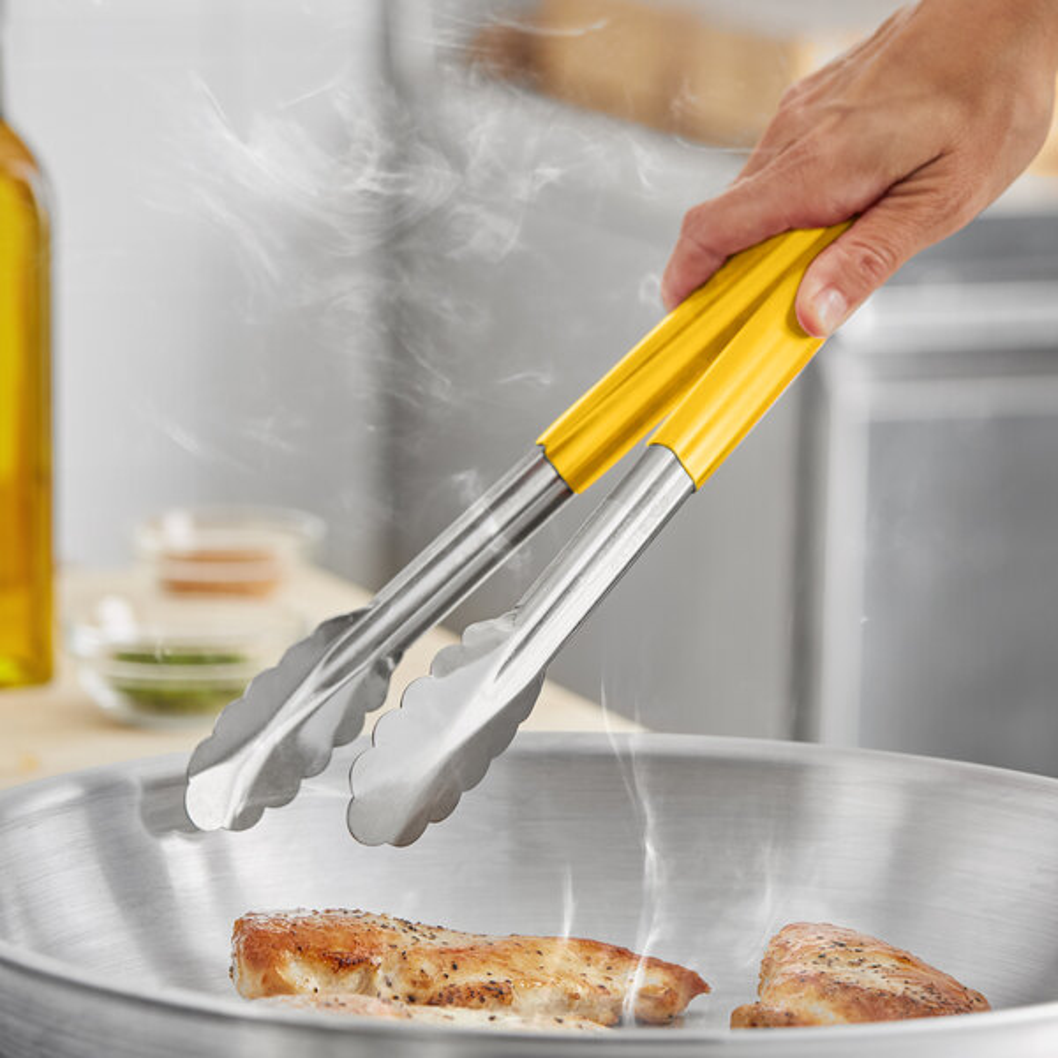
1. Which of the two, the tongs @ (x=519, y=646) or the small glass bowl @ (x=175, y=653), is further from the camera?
The small glass bowl.
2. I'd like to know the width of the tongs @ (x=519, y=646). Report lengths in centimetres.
4.7 centimetres.
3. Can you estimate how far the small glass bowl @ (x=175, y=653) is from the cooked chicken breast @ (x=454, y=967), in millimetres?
404 millimetres.
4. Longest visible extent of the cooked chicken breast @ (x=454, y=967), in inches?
5.3 inches.
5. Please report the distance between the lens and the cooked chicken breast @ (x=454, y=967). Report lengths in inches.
29.3 inches.
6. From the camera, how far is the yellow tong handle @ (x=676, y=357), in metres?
0.808 metres.
